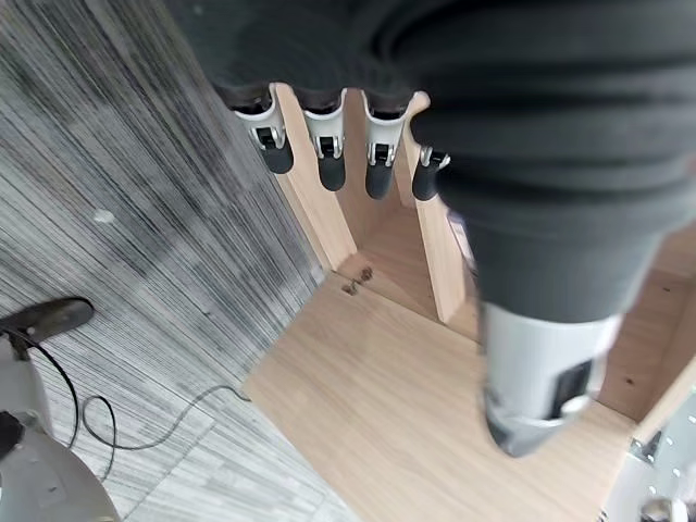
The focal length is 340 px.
Q1. Is the camera more than 0.5 meters away from the point at (x=471, y=424)?
(A) No
(B) Yes
A1. B

Q2. Who is nearer to the camera, the point at (x=460, y=406) or the point at (x=355, y=369)?
(A) the point at (x=355, y=369)
(B) the point at (x=460, y=406)
A2. B

Q3. Which object lies further away from the lens, the point at (x=427, y=449) or the point at (x=233, y=270)?
(A) the point at (x=233, y=270)
(B) the point at (x=427, y=449)
A3. A

Q4. What's the depth of the point at (x=25, y=327) in this frame?
(A) 0.94 meters
(B) 1.55 meters
(C) 0.57 meters
(D) 2.55 meters
A4. C

